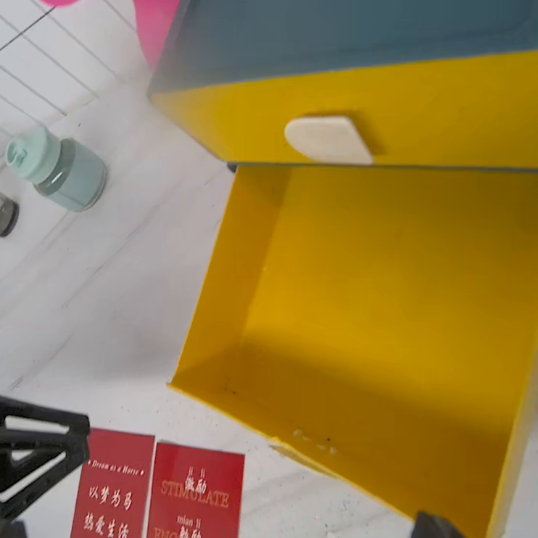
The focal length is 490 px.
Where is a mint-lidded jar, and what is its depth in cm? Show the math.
Position in the image: (51, 162)
Edges: (39, 191), (74, 140)
Span in the image = √((74 - 39)² + (191 - 140)²) = 62 px
Real span ≈ 7.6 cm
Distance = focal length × real span / span in the image = 490 × 7.6 / 62 = 60.1 cm
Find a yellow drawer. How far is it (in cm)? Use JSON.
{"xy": [467, 110], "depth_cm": 18.0}
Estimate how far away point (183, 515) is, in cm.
42.8
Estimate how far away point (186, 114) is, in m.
0.265
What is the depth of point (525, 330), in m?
0.249
